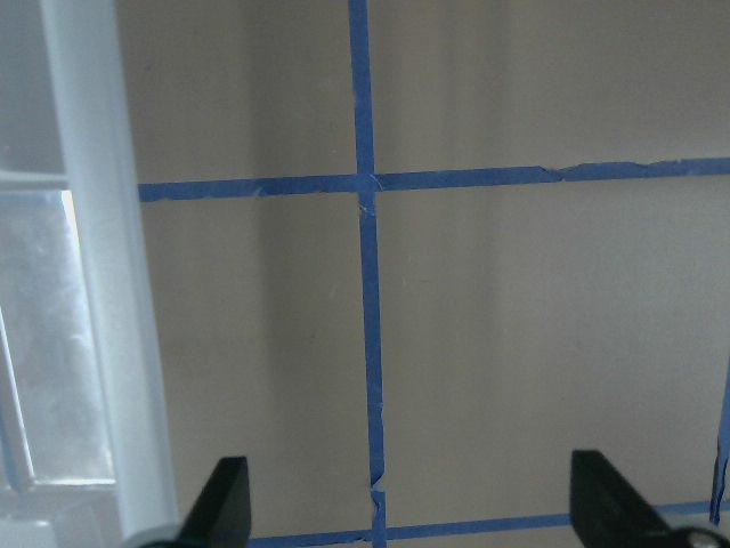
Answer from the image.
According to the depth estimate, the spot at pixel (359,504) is 0.36 metres from the camera.
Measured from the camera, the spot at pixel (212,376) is 0.33 metres away.
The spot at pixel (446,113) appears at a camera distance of 0.30 metres.
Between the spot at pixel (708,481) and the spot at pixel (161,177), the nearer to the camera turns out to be the spot at pixel (161,177).
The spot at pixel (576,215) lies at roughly 0.32 metres from the camera.
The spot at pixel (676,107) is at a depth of 0.30 metres.
